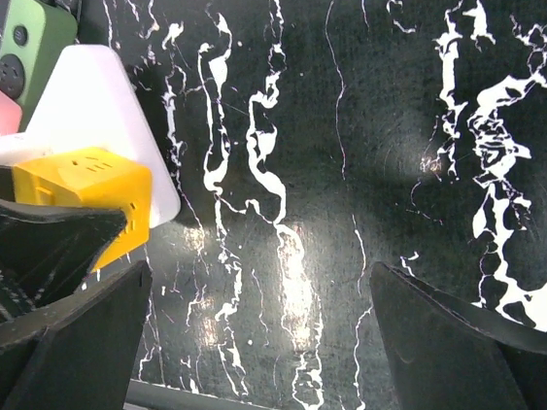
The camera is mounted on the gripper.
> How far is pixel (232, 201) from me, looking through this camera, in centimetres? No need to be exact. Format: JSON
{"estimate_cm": 28}
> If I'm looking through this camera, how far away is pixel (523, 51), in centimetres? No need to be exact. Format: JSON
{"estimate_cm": 20}
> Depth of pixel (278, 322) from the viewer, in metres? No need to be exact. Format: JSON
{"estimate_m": 0.27}
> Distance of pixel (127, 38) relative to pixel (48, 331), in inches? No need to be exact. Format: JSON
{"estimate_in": 11}
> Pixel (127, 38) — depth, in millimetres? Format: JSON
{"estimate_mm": 297}
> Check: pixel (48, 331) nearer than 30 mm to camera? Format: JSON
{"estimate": false}
